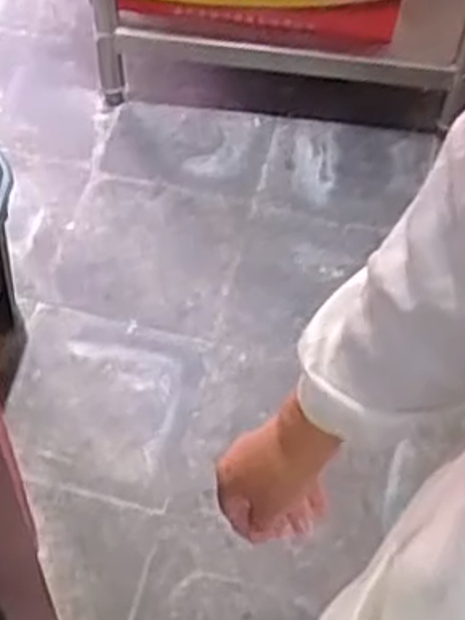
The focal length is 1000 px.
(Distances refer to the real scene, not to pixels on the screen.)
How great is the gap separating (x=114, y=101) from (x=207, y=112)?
185mm

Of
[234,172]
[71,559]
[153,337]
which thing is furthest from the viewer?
[234,172]

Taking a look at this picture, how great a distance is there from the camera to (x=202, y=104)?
1938mm

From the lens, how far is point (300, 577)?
147.9 cm

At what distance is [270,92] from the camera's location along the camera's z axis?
1.916m

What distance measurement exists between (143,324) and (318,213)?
38.8 centimetres

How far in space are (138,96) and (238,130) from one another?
207mm

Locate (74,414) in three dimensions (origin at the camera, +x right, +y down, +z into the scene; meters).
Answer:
(-0.257, 0.169, 1.630)

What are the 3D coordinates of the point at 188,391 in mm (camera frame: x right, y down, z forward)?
(-72, 132, 1624)

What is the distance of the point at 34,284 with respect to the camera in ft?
5.749

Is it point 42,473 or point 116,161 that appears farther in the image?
point 116,161

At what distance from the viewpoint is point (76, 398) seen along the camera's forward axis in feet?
5.404

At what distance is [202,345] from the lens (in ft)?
5.487

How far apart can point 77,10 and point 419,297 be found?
5.570 ft

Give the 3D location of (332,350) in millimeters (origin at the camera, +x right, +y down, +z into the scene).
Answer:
(60, 24, 601)

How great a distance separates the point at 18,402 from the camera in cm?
165.1

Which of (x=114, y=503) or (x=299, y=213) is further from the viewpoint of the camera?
(x=299, y=213)

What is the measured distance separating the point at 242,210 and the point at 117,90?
1.172ft

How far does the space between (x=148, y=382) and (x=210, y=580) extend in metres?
0.337

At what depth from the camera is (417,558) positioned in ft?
1.457

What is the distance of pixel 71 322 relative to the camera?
1708 mm

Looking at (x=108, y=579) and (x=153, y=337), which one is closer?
(x=108, y=579)

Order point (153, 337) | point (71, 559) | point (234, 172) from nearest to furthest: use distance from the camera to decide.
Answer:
point (71, 559), point (153, 337), point (234, 172)
